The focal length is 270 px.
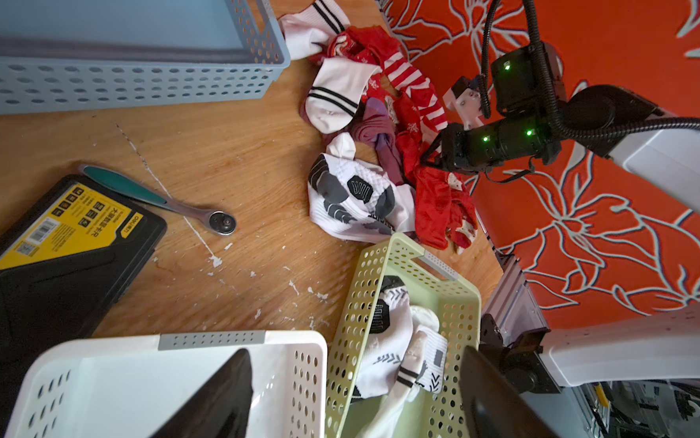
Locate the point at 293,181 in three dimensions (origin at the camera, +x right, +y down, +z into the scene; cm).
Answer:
(-8.3, -5.2, 38.9)

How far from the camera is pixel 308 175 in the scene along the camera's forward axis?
40.5 cm

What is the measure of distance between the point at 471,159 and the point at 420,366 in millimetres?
264

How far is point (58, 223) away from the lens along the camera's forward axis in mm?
229

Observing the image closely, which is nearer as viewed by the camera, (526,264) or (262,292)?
(262,292)

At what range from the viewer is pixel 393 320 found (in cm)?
35.7

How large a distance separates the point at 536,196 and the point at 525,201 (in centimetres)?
2.8

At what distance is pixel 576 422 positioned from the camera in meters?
0.685

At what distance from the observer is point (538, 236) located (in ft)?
2.129

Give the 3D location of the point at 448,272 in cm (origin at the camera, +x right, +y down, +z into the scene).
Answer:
(15.1, 7.6, 40.7)

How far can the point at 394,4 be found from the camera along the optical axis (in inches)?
26.52

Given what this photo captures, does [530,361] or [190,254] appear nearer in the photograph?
[190,254]

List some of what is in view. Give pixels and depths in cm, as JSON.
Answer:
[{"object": "ratchet wrench", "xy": [162, 201], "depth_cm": 28.6}]

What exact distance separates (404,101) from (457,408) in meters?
0.485

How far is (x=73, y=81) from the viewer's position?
23.1cm

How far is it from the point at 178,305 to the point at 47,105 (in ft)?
0.692

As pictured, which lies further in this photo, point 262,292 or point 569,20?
point 569,20

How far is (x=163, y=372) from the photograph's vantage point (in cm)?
26.2
